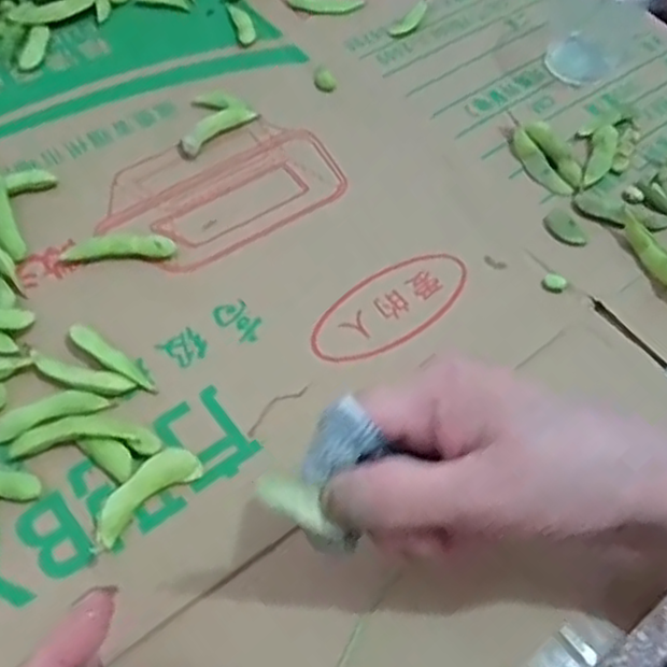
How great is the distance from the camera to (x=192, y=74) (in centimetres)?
48.7

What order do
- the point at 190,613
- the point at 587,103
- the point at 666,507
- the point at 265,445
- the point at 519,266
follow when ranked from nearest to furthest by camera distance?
the point at 666,507, the point at 190,613, the point at 265,445, the point at 519,266, the point at 587,103

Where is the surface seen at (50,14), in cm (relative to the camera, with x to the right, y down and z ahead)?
(-18.3, -20.6, 49.8)

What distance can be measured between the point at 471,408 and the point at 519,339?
0.449ft

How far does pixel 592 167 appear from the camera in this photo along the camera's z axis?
44.0cm

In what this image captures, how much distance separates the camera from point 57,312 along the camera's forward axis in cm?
38.2

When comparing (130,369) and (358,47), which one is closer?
(130,369)

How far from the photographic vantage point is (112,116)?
0.462 meters

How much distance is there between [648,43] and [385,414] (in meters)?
0.384

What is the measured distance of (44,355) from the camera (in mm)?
364

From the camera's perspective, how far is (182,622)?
30.4 centimetres

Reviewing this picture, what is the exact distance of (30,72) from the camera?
478 millimetres

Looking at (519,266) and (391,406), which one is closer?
(391,406)

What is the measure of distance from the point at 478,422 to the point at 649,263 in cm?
20.7

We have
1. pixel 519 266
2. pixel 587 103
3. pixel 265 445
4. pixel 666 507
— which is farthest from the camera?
pixel 587 103

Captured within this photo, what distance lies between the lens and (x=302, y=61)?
1.627 ft

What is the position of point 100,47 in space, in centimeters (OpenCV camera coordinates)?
(-15.0, -18.4, 49.6)

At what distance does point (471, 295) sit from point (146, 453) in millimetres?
179

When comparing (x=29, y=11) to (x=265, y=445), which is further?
(x=29, y=11)

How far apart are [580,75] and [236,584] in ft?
1.256

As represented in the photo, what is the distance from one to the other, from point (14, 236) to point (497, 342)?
0.822 feet

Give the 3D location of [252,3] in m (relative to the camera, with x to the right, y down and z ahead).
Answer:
(-0.055, -0.224, 0.522)

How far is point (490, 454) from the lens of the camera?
0.816 ft
